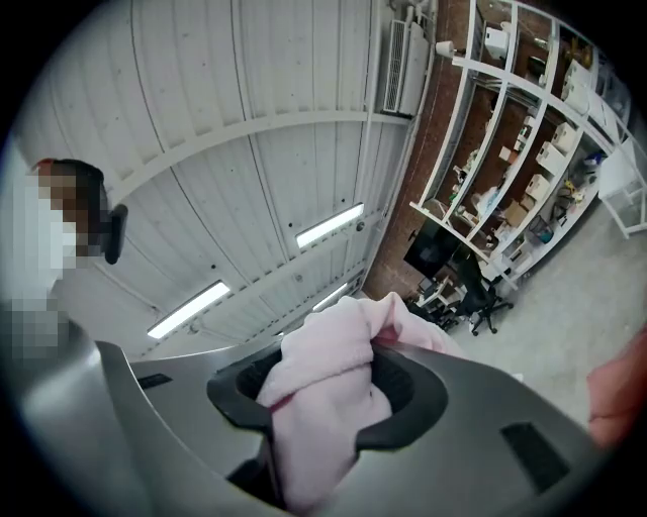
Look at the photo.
Let me know the depth of the spot at pixel (454, 176). (in centimetres) Number only. -> 190
Has the spot at pixel (234, 265) got more than 500 centimetres of space between it and the camera? -> no
In this picture, how far from the camera is the spot at pixel (318, 260)? (in centimetres) Number only. -> 345
